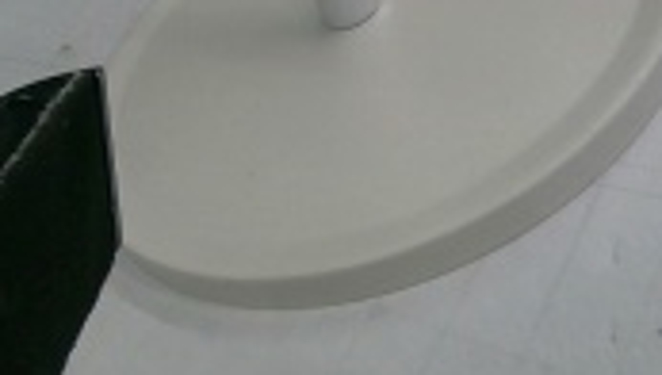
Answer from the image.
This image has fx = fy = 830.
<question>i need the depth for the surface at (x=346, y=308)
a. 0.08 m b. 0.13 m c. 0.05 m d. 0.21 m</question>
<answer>d.</answer>
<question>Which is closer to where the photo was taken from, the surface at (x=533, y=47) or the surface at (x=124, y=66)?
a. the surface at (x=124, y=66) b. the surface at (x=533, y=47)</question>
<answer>b.</answer>
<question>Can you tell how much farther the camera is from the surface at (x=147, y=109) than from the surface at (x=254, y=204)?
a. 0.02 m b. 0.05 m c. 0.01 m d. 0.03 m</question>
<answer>b.</answer>
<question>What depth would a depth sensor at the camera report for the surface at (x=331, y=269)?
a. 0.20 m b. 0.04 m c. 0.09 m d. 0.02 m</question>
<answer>a.</answer>
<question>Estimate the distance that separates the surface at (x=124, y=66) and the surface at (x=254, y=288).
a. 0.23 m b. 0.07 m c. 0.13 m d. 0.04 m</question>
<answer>c.</answer>
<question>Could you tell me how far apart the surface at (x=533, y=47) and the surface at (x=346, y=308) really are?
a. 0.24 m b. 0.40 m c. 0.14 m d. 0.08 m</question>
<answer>d.</answer>
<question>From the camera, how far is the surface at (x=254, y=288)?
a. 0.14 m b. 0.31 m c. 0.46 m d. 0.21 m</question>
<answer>d.</answer>
